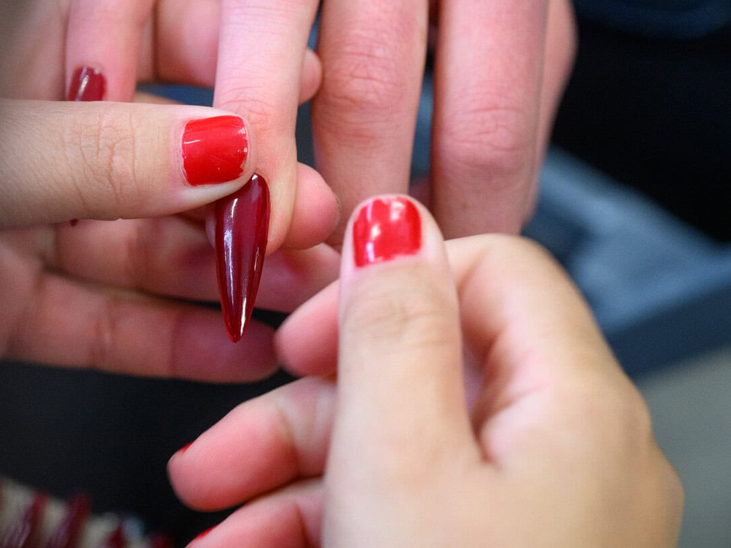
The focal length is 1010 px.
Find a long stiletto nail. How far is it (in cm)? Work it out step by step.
Pixel: (241, 252)
Endpoints: (233, 341), (251, 175)
Apparent size = sqrt((251 - 233)^2 + (341 - 175)^2) = 167 px
Real size: about 2.8 cm
Distance from the camera = focal length * real size / apparent size = 1010 * 2.8 / 167 = 16.9 cm
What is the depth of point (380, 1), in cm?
20.4
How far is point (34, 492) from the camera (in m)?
0.170
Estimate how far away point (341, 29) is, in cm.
20.3
